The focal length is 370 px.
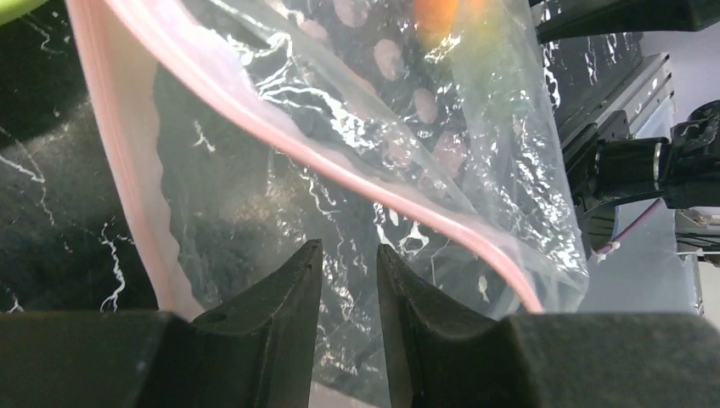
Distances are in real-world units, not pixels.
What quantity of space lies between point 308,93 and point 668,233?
0.669 metres

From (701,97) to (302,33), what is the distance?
2.146 feet

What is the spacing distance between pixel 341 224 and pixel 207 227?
7.8 centimetres

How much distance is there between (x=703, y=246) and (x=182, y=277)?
81.4cm

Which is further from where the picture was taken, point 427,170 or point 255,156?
point 427,170

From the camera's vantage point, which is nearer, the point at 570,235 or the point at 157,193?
the point at 157,193

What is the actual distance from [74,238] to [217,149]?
2.74 inches

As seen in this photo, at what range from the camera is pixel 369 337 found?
0.791 ft

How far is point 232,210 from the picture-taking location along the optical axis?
183mm

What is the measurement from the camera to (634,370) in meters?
0.030

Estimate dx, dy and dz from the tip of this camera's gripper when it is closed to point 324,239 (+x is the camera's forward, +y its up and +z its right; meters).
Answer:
(0.065, -0.001, -0.014)

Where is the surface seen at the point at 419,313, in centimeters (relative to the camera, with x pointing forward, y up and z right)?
(7.7, -2.2, 1.4)

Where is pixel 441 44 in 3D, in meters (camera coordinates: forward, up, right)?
(0.253, 0.113, 0.061)

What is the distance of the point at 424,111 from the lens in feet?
0.825

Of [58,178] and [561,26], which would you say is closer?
[58,178]

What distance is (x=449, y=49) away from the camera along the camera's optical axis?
25.7cm

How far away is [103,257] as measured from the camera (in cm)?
15.2

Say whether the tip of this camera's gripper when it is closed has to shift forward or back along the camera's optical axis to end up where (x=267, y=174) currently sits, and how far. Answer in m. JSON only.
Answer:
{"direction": "forward", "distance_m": 0.043}

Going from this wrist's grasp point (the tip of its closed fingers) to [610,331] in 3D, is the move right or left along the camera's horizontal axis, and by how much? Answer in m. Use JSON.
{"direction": "right", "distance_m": 0.026}

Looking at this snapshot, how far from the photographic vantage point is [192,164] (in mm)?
171

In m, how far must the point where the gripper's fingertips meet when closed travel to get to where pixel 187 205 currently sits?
0.080

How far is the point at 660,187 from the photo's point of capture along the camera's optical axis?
0.345 m

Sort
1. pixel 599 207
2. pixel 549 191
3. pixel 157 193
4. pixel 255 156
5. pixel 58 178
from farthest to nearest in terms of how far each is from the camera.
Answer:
pixel 599 207, pixel 549 191, pixel 255 156, pixel 157 193, pixel 58 178

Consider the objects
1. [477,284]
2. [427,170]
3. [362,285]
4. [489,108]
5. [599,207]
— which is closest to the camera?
[362,285]

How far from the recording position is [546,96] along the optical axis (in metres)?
0.331

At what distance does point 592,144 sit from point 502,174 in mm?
182

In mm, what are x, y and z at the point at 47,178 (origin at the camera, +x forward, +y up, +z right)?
(140, 11, -119)
